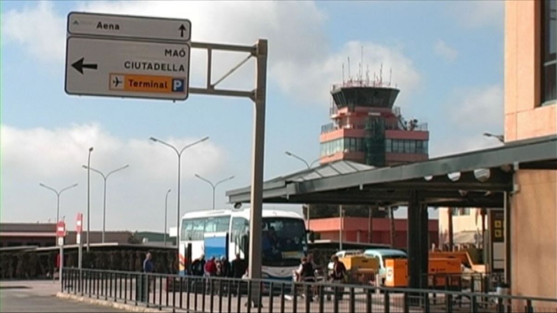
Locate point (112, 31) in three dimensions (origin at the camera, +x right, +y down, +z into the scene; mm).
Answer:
(-3908, -2952, 23859)

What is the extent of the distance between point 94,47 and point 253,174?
17.0 ft

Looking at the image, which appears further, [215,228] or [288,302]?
[215,228]

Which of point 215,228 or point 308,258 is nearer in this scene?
point 308,258

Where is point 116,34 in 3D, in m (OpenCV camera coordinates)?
(-3.81, -2.88, 23.84)

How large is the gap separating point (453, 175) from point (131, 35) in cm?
914

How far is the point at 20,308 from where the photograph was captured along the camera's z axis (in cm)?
3027

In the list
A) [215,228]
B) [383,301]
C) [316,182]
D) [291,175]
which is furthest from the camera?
[215,228]

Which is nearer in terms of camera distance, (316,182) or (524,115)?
(524,115)

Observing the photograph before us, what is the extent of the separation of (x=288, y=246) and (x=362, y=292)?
924 inches

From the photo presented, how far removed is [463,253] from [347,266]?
11.1 m

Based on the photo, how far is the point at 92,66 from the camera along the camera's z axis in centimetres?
2370

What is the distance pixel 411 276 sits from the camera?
31609mm

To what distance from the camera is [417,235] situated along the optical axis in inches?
1255

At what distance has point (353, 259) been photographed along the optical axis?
4947cm

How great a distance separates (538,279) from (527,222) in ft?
4.52

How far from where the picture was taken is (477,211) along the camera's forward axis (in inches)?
2840

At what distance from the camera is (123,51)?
23.8m

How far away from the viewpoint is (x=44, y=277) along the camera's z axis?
6856 centimetres

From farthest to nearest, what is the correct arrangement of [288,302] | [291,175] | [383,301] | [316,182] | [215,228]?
[215,228], [291,175], [316,182], [288,302], [383,301]

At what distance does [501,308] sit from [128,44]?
40.2 ft

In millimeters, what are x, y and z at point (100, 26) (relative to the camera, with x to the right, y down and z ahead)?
(-4204, -3061, 23859)

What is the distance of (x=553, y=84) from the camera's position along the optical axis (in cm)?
2323
